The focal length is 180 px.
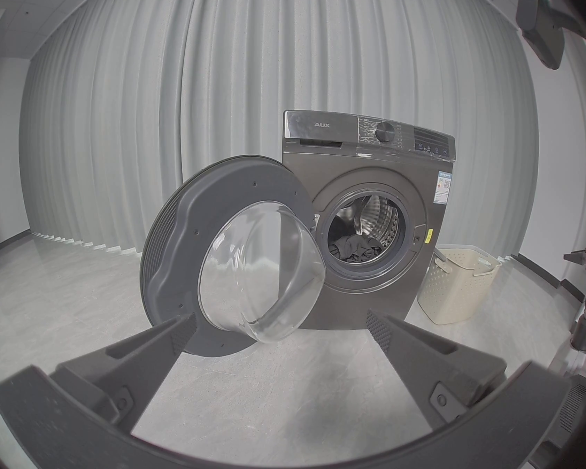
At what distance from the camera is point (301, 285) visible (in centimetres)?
38.8

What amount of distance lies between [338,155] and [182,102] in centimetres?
99.3

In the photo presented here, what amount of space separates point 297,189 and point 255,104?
0.825 meters

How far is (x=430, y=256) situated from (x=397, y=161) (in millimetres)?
397

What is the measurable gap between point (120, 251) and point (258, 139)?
59.19 inches

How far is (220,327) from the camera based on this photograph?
0.311m

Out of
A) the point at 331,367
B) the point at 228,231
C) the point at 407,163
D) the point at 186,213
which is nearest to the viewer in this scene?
the point at 186,213

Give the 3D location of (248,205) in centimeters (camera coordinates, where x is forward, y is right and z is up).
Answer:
(30.3, -7.7, 5.1)

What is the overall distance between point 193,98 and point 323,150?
0.939 metres

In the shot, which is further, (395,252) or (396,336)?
(395,252)

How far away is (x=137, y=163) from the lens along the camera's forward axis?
2.974ft

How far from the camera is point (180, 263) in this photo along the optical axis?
0.229 meters

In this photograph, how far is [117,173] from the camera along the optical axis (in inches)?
37.25

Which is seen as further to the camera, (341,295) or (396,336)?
(341,295)

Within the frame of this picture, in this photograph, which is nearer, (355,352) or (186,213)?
(186,213)

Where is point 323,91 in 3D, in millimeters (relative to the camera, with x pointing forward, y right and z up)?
(831, 187, 794)

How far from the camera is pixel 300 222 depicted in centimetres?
40.1

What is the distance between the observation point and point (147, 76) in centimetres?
69.4

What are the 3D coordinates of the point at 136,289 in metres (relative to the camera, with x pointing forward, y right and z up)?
(0.846, -0.940, -0.351)

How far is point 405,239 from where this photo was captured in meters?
0.598

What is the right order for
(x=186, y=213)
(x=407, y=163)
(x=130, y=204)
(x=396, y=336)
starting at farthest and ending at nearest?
1. (x=130, y=204)
2. (x=407, y=163)
3. (x=186, y=213)
4. (x=396, y=336)

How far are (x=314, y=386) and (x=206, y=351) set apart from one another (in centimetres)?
45.6

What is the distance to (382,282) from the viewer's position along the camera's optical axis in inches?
26.25
